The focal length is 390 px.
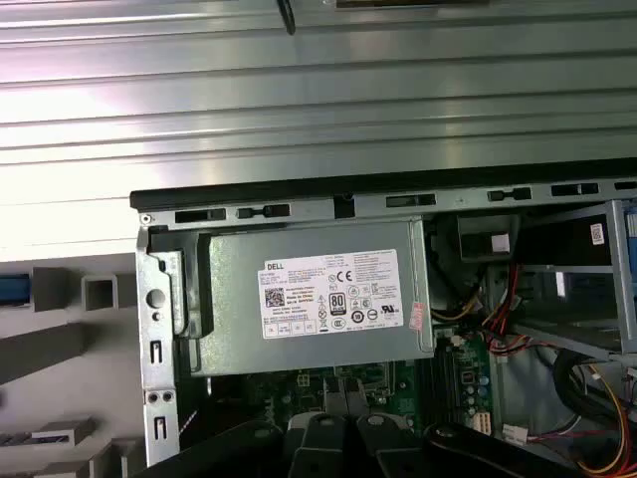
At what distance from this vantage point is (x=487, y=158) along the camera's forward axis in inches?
15.24

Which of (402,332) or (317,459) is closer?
(317,459)

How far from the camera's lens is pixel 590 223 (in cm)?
24.0

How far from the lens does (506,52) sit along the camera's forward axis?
393 millimetres

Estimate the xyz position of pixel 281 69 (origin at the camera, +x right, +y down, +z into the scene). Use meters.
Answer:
(-0.037, -0.172, 0.385)

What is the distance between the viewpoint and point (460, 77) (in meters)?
0.390

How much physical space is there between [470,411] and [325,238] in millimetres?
236

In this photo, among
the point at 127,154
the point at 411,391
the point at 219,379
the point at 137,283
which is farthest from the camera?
the point at 127,154

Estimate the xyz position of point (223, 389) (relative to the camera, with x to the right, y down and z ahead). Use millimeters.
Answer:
(-79, 120, 324)

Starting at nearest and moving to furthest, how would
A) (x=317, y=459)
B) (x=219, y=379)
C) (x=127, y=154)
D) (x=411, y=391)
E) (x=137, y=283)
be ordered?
(x=317, y=459) → (x=137, y=283) → (x=219, y=379) → (x=411, y=391) → (x=127, y=154)

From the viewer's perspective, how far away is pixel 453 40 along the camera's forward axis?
1.285 feet

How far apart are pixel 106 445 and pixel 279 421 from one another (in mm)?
163

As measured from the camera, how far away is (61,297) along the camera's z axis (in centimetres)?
35.5

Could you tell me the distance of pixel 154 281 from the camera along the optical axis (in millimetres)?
199

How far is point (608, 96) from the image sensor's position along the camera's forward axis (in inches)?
15.53

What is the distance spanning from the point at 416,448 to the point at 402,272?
0.130 metres

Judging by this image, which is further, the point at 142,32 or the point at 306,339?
the point at 142,32

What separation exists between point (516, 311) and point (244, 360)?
24.8 centimetres

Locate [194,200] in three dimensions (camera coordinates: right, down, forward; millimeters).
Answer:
(-65, -23, 207)

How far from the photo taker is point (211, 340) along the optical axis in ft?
0.698

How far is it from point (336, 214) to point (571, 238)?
0.165 metres

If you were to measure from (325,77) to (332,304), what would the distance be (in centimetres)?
26.0

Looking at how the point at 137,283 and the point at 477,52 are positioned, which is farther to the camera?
the point at 477,52
